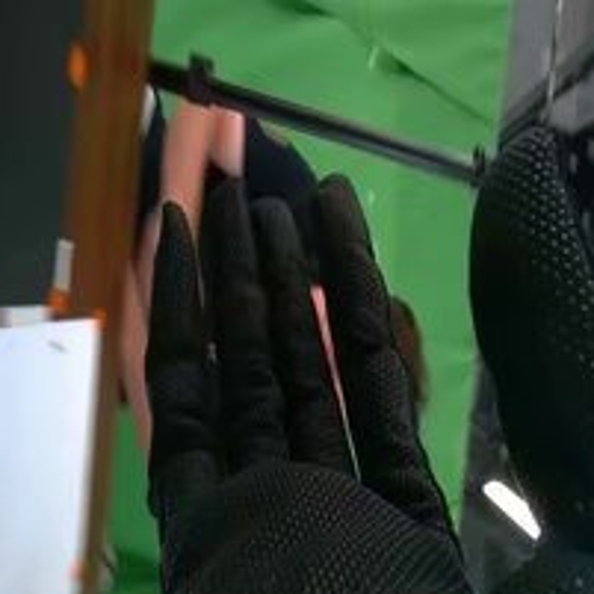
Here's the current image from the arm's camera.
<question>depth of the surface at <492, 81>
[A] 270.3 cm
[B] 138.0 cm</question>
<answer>B</answer>
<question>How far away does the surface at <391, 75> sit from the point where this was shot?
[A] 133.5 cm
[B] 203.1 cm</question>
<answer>A</answer>
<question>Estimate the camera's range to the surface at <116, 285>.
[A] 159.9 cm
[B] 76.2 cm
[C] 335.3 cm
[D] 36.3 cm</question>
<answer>D</answer>
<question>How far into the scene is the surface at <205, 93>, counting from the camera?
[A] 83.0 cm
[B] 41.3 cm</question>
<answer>B</answer>
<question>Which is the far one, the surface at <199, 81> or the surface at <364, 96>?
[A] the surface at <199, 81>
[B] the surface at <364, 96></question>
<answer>B</answer>
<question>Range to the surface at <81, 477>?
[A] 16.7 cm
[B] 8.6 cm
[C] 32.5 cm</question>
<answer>C</answer>
